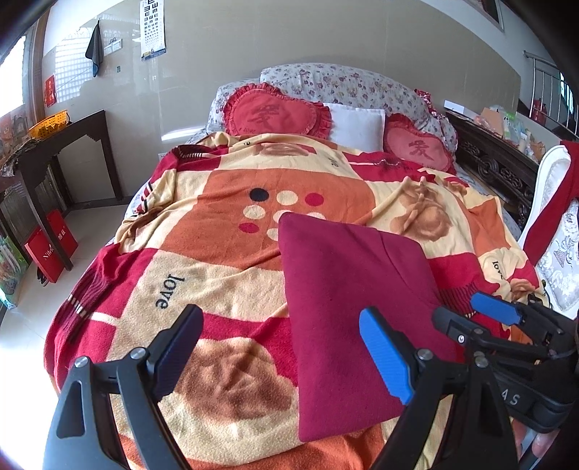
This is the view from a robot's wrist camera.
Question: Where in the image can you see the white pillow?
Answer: 356,124

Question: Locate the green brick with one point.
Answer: No green brick in view, so I can't say.

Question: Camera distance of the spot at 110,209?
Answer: It's 1.408 m away.

